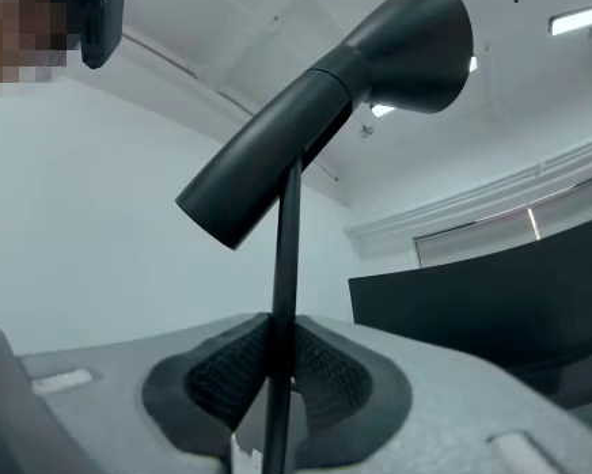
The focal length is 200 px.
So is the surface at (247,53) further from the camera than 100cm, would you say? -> Yes
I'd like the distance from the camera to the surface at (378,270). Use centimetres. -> 320.1cm
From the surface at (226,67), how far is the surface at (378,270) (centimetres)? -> 346.4cm
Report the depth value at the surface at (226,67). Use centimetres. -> 169.4cm
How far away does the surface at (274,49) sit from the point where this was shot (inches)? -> 67.6in
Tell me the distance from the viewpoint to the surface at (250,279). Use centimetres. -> 166.0cm
